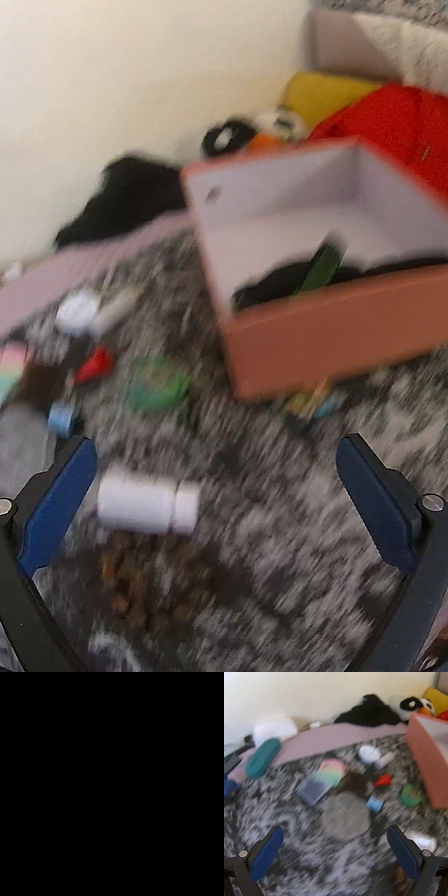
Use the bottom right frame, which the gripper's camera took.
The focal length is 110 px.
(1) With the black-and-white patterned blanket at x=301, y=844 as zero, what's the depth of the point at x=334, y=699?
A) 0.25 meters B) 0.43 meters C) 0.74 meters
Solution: A) 0.25 meters
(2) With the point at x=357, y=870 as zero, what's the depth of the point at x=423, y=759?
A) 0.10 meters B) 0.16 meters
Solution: A) 0.10 meters
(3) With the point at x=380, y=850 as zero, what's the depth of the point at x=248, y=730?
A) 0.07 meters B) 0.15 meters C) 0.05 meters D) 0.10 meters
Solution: B) 0.15 meters
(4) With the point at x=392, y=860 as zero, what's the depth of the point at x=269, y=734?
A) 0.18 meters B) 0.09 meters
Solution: A) 0.18 meters
